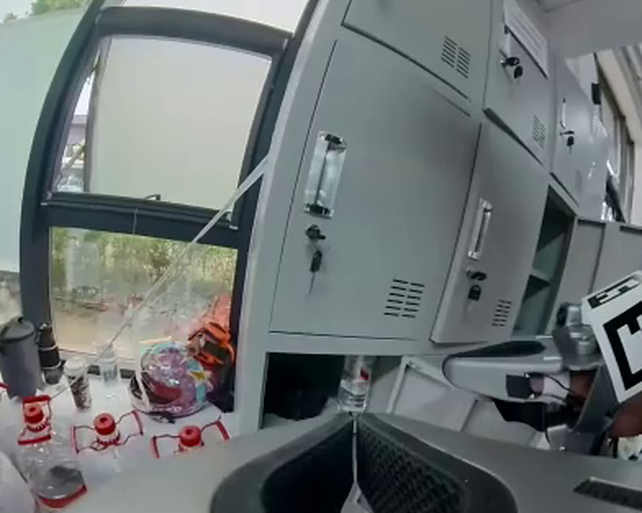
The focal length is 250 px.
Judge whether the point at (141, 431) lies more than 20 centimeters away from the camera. yes
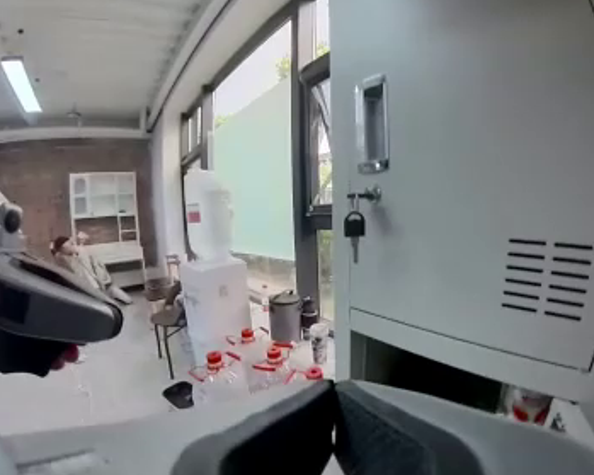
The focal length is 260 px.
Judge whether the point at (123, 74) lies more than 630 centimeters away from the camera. no
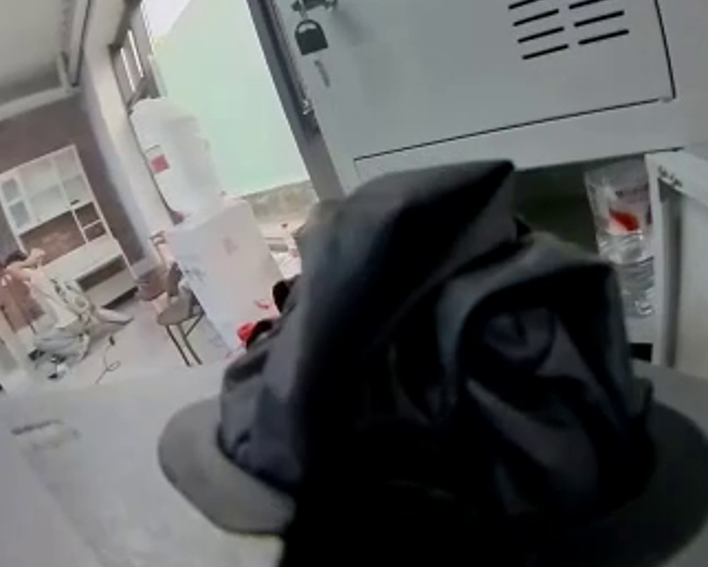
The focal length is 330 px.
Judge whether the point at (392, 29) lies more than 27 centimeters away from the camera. no
